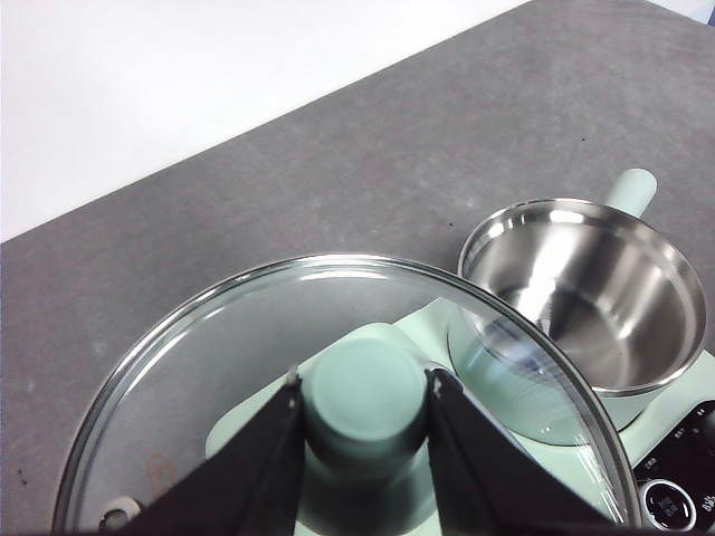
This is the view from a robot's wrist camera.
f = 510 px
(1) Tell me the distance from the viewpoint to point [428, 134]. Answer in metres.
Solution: I'd estimate 0.65 m.
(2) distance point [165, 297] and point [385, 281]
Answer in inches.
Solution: My estimate is 15 in.
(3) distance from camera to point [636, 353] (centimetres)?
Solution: Somewhere near 37 cm.
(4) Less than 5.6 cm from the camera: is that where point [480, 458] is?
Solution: no
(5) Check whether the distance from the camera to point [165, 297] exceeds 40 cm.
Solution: yes
